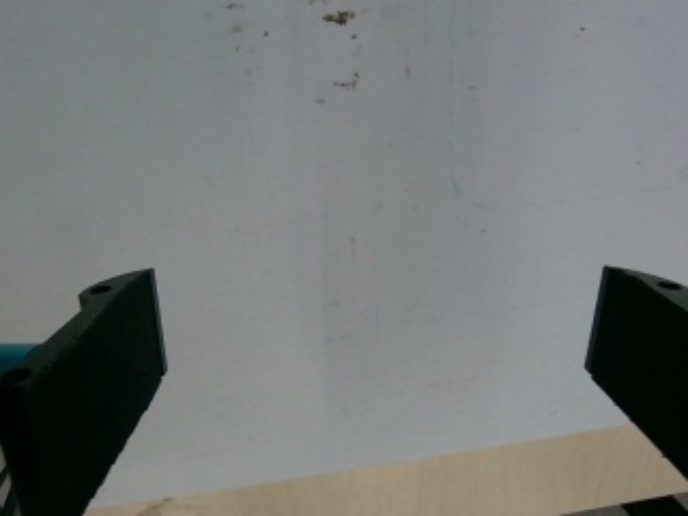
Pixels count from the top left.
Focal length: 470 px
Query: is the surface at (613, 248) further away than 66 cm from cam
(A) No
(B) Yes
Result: A
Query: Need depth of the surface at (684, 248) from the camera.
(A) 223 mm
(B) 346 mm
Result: B
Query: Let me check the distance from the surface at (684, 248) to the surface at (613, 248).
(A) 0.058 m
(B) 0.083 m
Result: A
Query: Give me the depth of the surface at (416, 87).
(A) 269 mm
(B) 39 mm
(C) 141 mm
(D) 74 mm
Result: A
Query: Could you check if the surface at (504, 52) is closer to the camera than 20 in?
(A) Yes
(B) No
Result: A
